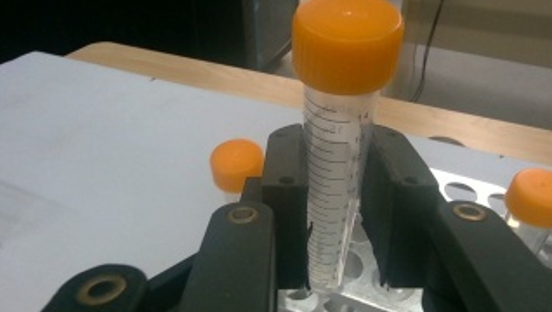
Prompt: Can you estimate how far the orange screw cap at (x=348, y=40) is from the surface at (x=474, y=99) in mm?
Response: 1890 millimetres

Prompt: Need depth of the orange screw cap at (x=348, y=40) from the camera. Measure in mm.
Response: 58 millimetres

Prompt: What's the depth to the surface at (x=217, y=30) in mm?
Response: 1502 millimetres

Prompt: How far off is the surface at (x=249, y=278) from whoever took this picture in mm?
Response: 57 millimetres

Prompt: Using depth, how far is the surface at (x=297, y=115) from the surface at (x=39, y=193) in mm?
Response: 242 millimetres

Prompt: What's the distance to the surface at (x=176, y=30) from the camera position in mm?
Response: 1369 millimetres

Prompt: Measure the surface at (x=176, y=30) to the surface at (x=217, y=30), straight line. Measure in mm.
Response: 189 millimetres

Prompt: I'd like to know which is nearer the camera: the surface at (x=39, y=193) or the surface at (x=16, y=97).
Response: the surface at (x=39, y=193)

